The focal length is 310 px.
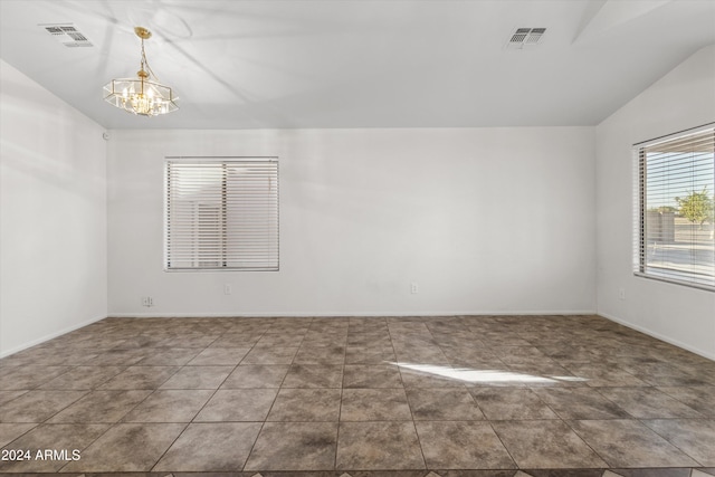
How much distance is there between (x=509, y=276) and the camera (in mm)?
4566

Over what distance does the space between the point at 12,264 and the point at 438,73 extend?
4.94 m

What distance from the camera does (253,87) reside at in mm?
3631

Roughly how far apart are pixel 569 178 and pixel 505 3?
2860 millimetres

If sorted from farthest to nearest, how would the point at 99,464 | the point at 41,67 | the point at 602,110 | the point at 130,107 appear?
the point at 602,110
the point at 41,67
the point at 130,107
the point at 99,464

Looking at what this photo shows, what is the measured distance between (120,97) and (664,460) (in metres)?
4.51

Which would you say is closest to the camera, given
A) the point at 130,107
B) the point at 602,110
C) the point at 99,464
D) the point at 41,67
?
the point at 99,464

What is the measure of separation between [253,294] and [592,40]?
16.0 feet

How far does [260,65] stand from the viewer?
130 inches

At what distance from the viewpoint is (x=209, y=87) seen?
3.62 metres

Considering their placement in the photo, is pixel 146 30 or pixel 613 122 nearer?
pixel 146 30

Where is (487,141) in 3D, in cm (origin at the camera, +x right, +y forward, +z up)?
(189, 455, 141)

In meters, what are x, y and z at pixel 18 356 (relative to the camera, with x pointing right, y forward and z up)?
(-3.40, 3.14, -1.19)

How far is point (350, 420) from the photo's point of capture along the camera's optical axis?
2027mm

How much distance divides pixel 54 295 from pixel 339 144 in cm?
400

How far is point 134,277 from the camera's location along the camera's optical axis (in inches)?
178

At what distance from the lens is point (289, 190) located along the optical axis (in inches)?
179

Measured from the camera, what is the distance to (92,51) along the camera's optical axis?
122 inches

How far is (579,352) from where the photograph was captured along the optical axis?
125 inches

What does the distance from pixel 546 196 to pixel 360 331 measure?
3303mm

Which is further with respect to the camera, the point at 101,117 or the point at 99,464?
the point at 101,117

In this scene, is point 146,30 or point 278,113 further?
point 278,113

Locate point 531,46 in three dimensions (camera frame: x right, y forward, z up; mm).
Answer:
(1698, 3066, 1878)
